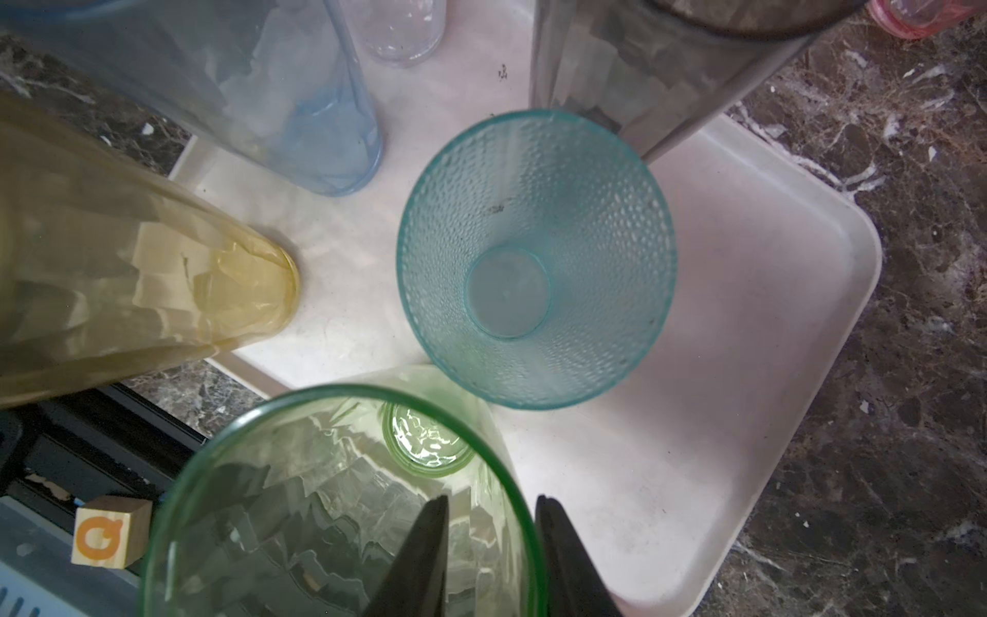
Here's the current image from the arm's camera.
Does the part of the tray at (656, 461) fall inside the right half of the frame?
yes
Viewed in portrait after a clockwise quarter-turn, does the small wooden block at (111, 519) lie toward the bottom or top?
top
